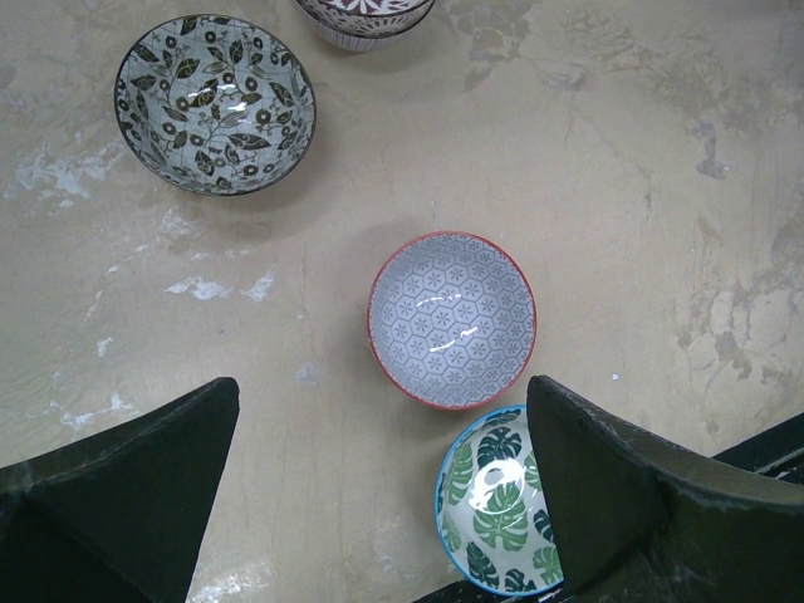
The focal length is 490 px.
**What is the Euclidean distance from the gripper fingertips to the green leafy bowl at column 493, row 521?
A. 17.4in B. 10.1in C. 29.7in**
B

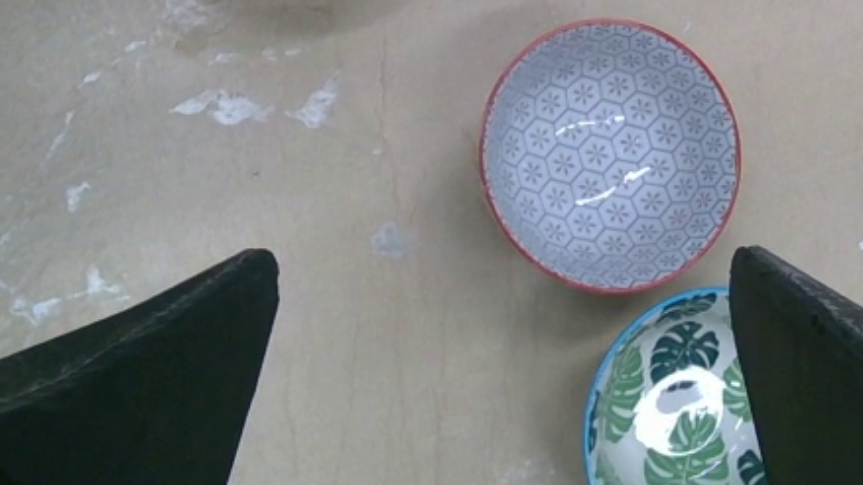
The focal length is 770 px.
**What is the Euclidean distance from the gripper fingertips to the green leafy bowl at column 676, row 474?
A. 36.8in B. 24.1in C. 10.3in D. 15.8in**
C

